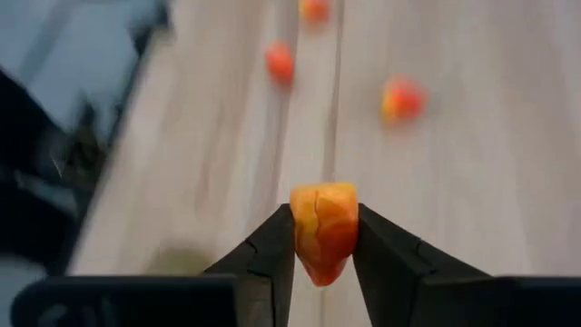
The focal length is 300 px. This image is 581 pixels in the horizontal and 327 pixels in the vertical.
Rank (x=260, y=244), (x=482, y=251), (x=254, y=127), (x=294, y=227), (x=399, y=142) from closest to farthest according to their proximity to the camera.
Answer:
1. (x=260, y=244)
2. (x=294, y=227)
3. (x=482, y=251)
4. (x=399, y=142)
5. (x=254, y=127)

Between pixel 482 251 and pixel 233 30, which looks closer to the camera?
pixel 482 251

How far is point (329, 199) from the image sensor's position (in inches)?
3.57

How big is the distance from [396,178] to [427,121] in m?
0.059

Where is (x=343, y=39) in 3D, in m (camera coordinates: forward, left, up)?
(0.300, -0.053, 0.129)

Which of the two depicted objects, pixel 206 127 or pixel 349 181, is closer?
pixel 349 181

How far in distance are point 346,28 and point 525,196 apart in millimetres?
221

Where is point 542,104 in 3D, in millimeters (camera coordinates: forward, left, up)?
(236, -204, 49)

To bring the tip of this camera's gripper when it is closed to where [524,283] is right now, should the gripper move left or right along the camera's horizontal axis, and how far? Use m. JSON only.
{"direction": "right", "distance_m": 0.017}

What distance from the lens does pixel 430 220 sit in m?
0.221

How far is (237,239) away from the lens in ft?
0.803

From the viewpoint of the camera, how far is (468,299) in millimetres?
43

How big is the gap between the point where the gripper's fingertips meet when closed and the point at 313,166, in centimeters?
14.8

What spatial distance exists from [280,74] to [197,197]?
0.466 feet

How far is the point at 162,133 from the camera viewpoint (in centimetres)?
30.0

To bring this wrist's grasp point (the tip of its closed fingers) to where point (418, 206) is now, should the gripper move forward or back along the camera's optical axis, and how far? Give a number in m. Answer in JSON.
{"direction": "forward", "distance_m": 0.117}

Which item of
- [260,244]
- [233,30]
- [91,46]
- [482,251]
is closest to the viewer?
[260,244]

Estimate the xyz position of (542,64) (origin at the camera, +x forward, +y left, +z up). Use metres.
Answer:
(0.249, -0.214, 0.086)

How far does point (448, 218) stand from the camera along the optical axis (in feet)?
0.719

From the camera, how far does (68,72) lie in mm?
1599

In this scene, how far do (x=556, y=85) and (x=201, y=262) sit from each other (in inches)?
12.54

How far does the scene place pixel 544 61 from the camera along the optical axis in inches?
9.83

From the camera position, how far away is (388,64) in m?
0.279

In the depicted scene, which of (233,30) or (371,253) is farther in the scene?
(233,30)

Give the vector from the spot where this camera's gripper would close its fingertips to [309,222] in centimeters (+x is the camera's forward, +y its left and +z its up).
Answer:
(-1.7, 0.5, 0.1)

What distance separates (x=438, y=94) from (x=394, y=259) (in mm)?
234

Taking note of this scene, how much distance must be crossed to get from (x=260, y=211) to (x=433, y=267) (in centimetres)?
19.8
